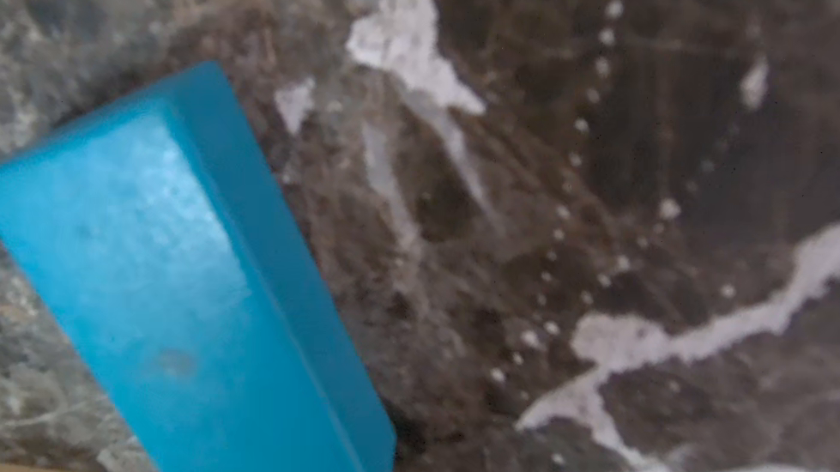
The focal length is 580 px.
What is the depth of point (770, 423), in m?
0.080
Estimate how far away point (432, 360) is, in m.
0.085
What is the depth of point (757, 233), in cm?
6.9
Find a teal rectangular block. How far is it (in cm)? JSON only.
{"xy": [141, 218], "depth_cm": 6.3}
